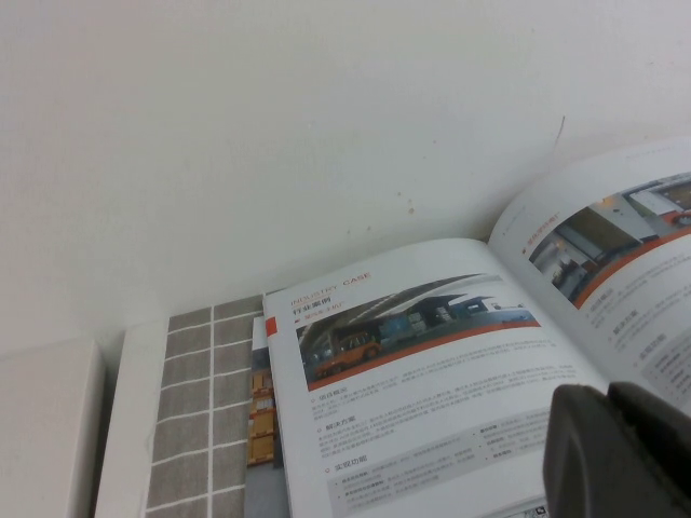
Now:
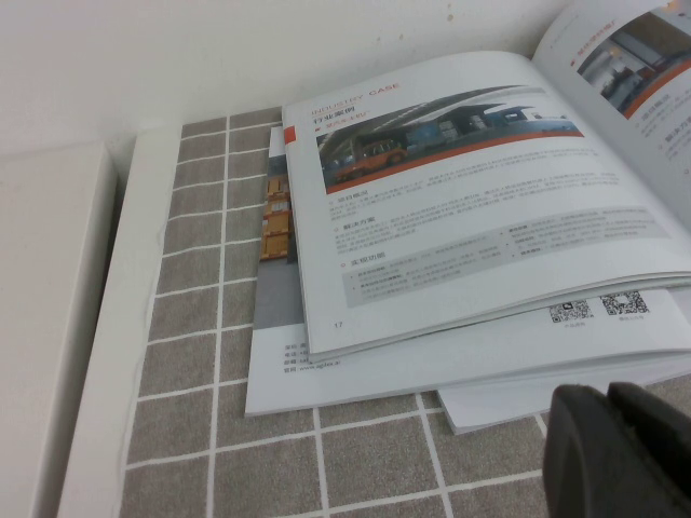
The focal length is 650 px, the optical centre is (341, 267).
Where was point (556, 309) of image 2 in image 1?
[530, 514]
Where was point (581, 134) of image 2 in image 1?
[538, 324]
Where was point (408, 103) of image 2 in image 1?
[379, 293]
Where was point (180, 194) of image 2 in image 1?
[168, 394]
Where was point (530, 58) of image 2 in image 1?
[486, 243]
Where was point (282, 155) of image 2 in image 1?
[265, 348]
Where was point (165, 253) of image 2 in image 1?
[154, 460]
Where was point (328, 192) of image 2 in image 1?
[310, 389]
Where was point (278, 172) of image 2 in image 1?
[261, 366]
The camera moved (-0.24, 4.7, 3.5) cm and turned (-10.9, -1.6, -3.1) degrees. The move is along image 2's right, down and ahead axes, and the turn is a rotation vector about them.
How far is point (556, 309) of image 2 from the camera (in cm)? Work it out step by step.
Match in image 1: (530, 514)
Lens distortion: small
With the camera's turn undone = (530, 514) rotated by (10.9, 1.6, 3.1) degrees = (530, 392)
Parallax in y = 392 - 309 = 83 px
Pixels from centre = 392 - 267 = 125 px
Depth = (focal length * move down - pixels from centre * move ahead) / parallax = (650 * 4.7 - 125 * 3.5) / 83 = (3055 - 437.5) / 83 = 2617.5 / 83 = 31.5 cm
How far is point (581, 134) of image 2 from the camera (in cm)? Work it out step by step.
Match in image 1: (538, 324)
Lens distortion: small
With the camera's turn undone = (538, 324) rotated by (10.9, 1.6, 3.1) degrees = (558, 211)
Parallax in y = 211 - 134 = 77 px
Pixels from centre = 211 - 267 = -56 px
Depth = (focal length * move down - pixels from centre * move ahead) / parallax = (650 * 4.7 - (-56) * 3.5) / 77 = (3055 - (-196)) / 77 = 3251 / 77 = 42.2 cm
